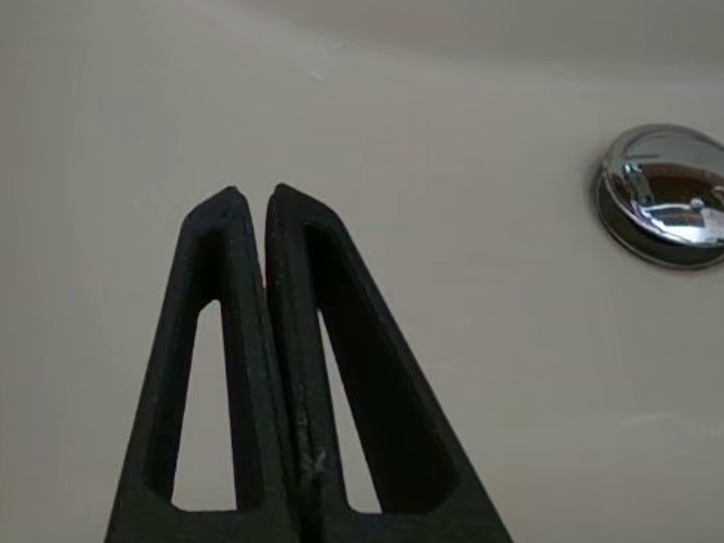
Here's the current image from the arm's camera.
Find the distance between the point at [712, 413] and the camera. (Unit: mm) -> 426 millimeters
Guess how far the point at [675, 494] is from the lens. (Unit: mm) -> 402 millimeters
Estimate depth: the point at [166, 14]. (Unit: mm) -> 438 millimeters
How far is the point at [675, 494] located from the point at [91, 6]? (Unit: mm) -> 309 millimeters
